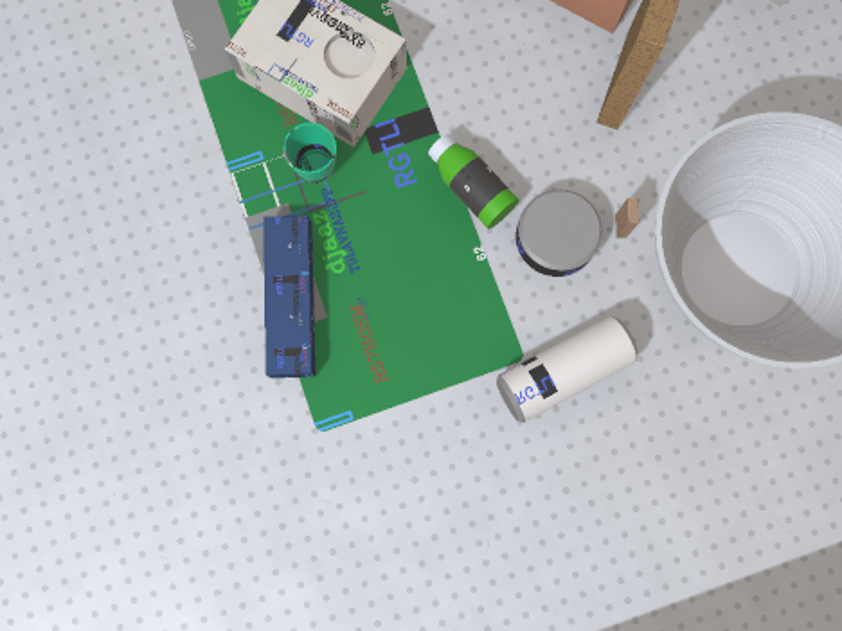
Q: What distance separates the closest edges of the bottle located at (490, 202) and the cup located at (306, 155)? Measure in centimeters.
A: 10cm
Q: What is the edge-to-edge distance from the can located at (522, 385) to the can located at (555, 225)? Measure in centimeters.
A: 6cm
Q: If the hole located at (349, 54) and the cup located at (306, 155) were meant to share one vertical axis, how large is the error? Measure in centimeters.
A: 10cm
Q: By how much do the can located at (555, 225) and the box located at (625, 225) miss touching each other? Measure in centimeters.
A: 2cm
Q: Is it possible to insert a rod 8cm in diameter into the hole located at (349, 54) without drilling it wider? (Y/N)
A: N
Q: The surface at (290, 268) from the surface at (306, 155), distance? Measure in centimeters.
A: 13cm
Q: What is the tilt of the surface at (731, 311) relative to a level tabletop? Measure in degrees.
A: 0°
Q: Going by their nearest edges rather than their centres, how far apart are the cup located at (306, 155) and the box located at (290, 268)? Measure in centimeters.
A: 4cm
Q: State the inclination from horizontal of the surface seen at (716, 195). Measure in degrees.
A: 60°
